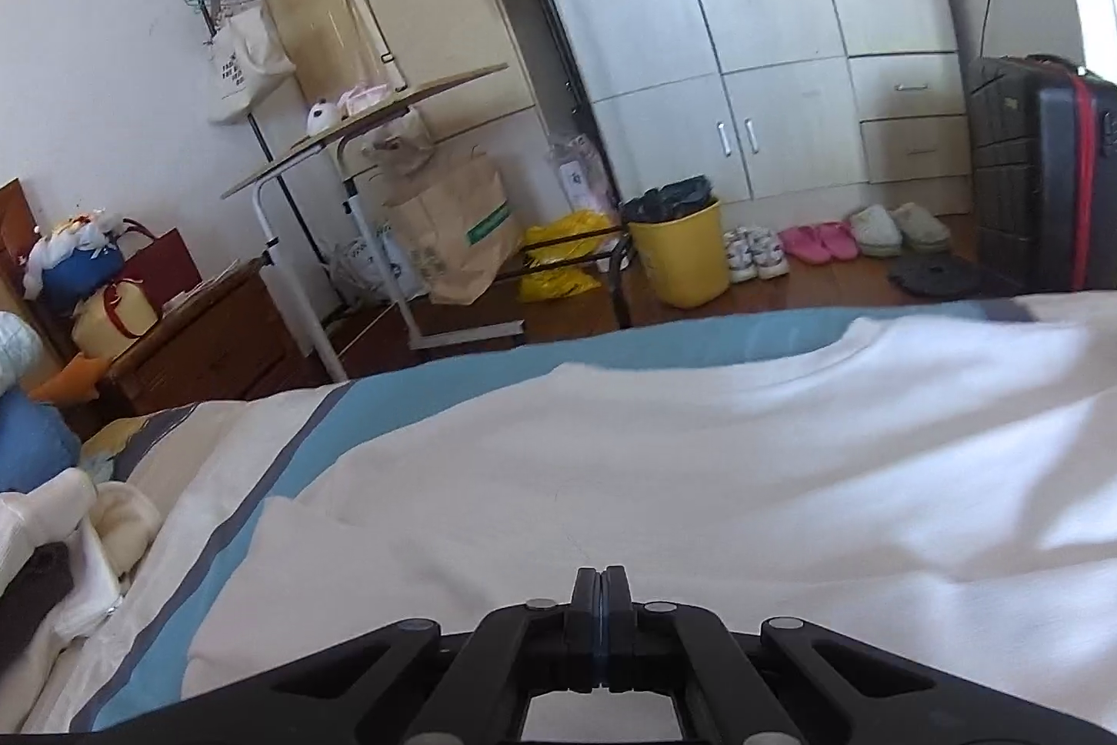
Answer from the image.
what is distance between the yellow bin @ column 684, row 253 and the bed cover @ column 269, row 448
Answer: Estimated: 105.3 cm.
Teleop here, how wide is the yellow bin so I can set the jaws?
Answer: Maybe 19.8 cm.
